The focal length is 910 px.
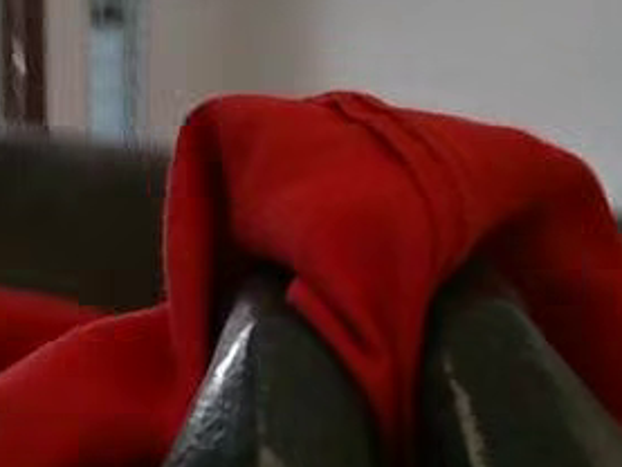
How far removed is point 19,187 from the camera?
86.2 cm

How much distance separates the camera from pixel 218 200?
9.2 cm

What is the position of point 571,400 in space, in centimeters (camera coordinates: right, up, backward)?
(1.7, -1.1, -6.0)

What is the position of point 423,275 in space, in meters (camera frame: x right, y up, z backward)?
(0.008, -0.003, -0.071)

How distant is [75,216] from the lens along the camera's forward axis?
2.670 ft

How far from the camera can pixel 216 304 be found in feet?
0.28

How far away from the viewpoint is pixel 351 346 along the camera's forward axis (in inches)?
2.56

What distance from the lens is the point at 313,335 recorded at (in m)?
0.07

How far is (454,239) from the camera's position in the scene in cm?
7.7

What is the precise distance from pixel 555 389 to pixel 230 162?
0.04 metres

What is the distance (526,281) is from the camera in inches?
3.61

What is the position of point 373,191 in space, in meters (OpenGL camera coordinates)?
(0.005, 0.003, -0.076)

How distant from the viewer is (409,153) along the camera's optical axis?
8.3 cm
